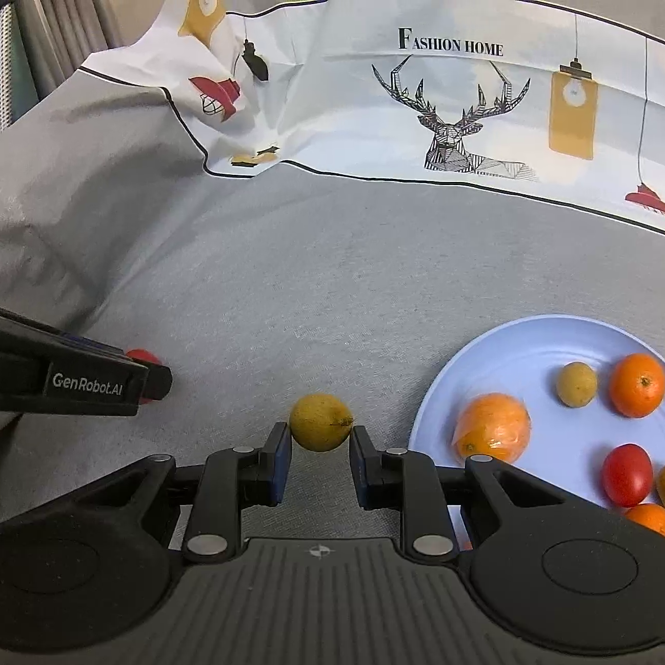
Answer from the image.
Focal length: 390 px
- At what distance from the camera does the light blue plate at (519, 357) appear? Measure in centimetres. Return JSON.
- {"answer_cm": 21.1}
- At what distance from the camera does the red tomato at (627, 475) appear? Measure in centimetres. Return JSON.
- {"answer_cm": 14.1}
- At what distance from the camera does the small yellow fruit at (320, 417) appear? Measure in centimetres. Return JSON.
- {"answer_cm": 14.4}
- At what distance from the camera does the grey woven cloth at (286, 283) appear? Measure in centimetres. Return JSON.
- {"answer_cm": 28.5}
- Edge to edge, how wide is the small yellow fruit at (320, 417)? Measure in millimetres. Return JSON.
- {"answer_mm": 24}
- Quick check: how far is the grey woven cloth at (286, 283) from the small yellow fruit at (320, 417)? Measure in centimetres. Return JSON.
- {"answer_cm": 16.1}
